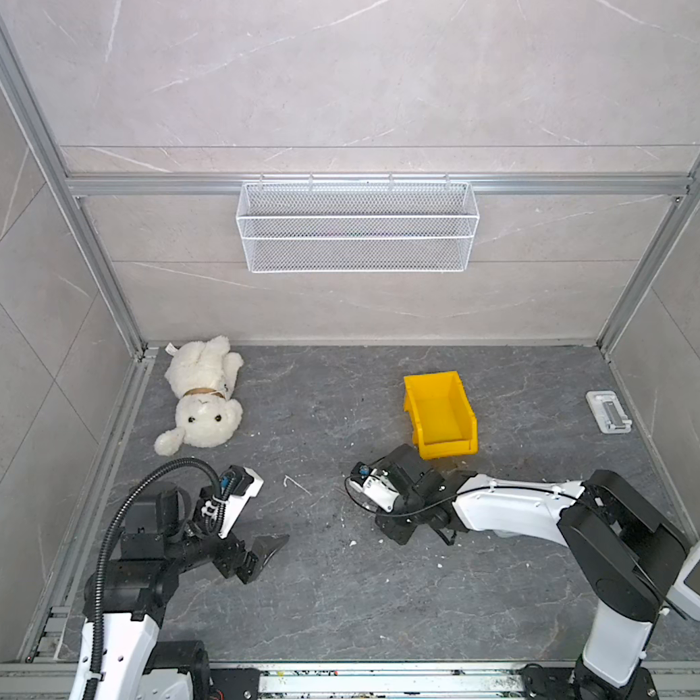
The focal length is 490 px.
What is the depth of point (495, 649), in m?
0.799
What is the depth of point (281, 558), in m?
0.892
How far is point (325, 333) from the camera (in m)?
1.254
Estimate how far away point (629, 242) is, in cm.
105.7
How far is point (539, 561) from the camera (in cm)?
89.0
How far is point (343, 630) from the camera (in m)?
0.814
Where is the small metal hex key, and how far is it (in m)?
(298, 484), 0.988 m
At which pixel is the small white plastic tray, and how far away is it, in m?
(605, 406), 1.097 m
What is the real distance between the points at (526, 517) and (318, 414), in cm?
60.3
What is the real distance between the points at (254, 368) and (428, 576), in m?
0.621
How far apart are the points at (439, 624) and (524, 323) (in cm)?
74.8
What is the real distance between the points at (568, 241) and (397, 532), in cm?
71.7
